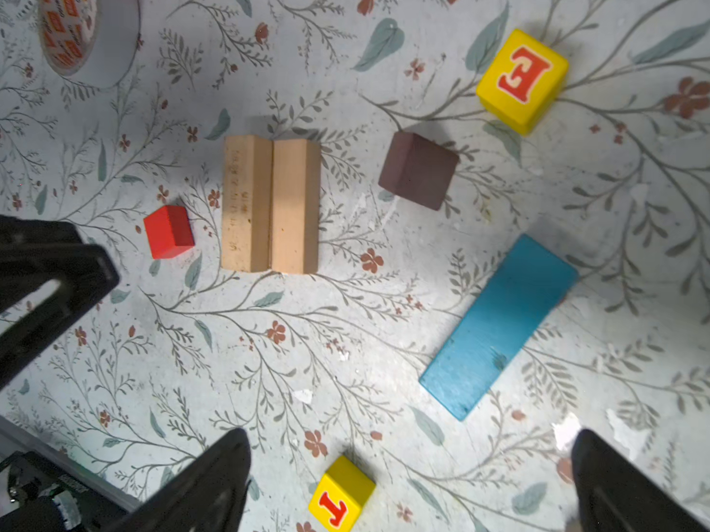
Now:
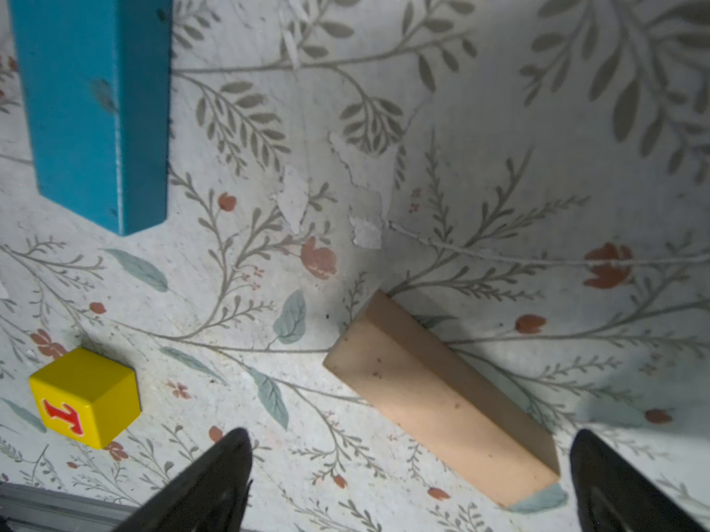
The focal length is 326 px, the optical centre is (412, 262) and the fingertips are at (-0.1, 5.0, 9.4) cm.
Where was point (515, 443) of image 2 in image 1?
out of view
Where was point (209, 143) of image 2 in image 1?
[523, 383]
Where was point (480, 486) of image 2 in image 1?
out of view
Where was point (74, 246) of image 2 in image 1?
[387, 395]
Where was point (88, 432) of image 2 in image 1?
[343, 527]
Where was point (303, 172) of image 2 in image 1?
[580, 420]
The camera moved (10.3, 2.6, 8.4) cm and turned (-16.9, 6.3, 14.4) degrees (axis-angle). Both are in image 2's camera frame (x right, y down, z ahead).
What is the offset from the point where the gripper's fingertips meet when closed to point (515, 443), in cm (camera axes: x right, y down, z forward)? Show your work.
In image 1: out of view, so can't triangulate
Estimated depth ≈ 9.4 cm
Right of the camera ≈ 3.0 cm
Down from the camera ≈ 4.9 cm
From the fingertips = (right, down, depth) - fingertips = (3.0, 4.9, 9.4) - (-0.1, 5.0, 9.4) = (3.1, -0.1, 0.0) cm
Between the fingers? maybe
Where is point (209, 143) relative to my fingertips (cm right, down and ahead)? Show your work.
In image 1: (523, 383)
Lens distortion: small
Corrected for the turn = (523, 383) rotated by (16.9, -6.3, -14.4) degrees = (493, 256)
Parallax in x = 493 - 209 = 284 px
Pixels from centre = 493 - 412 = 81 px
Depth = (focal length * move right - pixels from centre * move ahead) / parallax = (326 * 10.3 - 81 * 8.4) / 284 = (3357.8 - 680.4) / 284 = 2677.4 / 284 = 9.4 cm
Right of the camera ≈ -5.9 cm
Down from the camera ≈ -3.2 cm
From the fingertips = (right, down, depth) - fingertips = (-5.9, -3.2, 9.4) - (-0.1, 5.0, 9.4) = (-5.8, -8.2, 0.0) cm
Between the fingers? no
